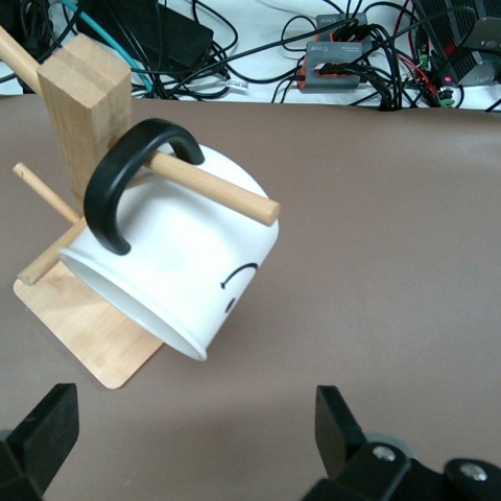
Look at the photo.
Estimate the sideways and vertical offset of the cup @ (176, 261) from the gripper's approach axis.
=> Left 0.4 inches, up 2.3 inches.
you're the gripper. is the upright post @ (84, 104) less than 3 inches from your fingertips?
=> No.
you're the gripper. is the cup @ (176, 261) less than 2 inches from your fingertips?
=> No.
